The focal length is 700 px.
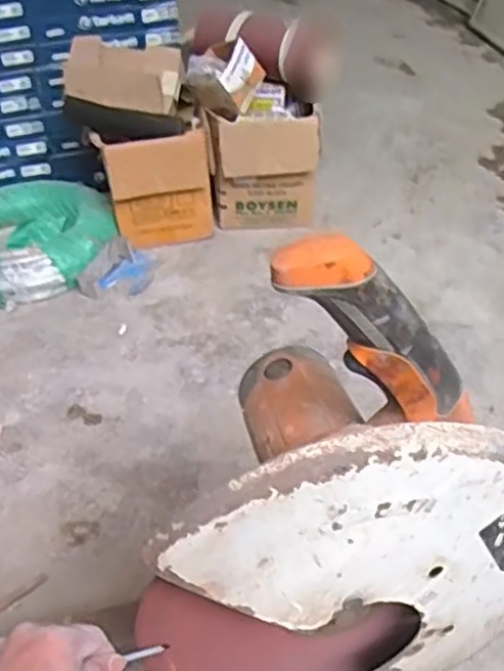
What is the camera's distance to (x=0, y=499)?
1083 mm

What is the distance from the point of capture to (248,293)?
4.866 feet

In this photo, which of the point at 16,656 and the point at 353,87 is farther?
the point at 353,87

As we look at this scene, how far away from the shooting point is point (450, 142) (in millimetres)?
2062

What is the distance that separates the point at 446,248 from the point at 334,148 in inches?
22.43

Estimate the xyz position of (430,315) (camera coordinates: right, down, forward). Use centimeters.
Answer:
(35.7, -3.8, 143.1)

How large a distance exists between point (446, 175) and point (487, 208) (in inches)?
7.84

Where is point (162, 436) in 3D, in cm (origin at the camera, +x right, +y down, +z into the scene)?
(-15.3, 17.2, 118.4)

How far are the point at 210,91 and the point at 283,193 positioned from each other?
0.275m

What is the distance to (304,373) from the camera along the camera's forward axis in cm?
65.2

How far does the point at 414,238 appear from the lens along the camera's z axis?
1.660 metres

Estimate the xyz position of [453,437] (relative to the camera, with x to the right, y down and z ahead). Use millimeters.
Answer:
(123, 63, 430)

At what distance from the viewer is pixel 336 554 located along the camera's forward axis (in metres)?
0.438

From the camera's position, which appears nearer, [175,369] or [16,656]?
[16,656]

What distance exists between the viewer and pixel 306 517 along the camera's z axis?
416 mm

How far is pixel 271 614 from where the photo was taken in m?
0.449

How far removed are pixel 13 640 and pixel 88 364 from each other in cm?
93.3

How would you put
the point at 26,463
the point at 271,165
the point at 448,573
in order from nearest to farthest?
the point at 448,573 < the point at 26,463 < the point at 271,165

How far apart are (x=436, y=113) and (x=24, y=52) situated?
1.209 m

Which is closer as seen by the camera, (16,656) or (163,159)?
(16,656)

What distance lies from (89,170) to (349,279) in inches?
60.44

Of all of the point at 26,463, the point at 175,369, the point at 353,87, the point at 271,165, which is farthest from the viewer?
the point at 353,87

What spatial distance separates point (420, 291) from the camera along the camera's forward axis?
1500 mm
